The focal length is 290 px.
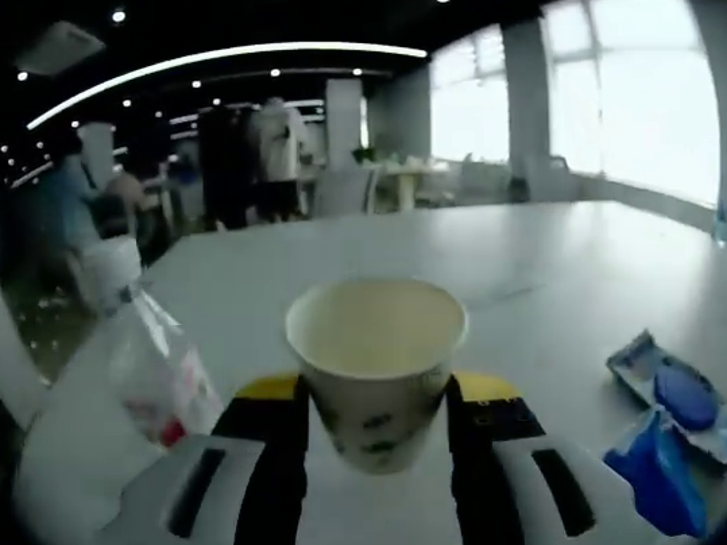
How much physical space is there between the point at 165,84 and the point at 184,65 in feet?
2.301

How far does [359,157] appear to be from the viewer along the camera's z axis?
333.2 cm

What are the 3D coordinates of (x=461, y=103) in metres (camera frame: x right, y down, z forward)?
(1.331, -2.287, 3.234)

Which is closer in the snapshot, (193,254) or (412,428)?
(412,428)

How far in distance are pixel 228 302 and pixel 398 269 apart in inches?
11.40

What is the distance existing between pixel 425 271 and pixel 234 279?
34.0 cm

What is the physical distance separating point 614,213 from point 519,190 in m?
1.231

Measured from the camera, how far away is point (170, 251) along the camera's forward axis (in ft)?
2.188

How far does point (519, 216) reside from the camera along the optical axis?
0.867 m

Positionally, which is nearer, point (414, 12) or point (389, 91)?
point (414, 12)

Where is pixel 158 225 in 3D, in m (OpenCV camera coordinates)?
(-2.152, -0.441, 2.405)

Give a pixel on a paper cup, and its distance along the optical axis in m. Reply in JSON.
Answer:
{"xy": [376, 358], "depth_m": 0.134}

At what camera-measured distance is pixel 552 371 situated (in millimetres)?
232

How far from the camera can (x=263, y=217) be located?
2.343 metres

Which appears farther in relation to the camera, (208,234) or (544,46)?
(544,46)

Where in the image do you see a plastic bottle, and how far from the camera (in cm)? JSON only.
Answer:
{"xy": [154, 367], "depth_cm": 10.3}

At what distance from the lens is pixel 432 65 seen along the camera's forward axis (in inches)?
141.02

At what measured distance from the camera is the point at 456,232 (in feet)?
2.290

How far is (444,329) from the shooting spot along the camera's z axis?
0.111 m
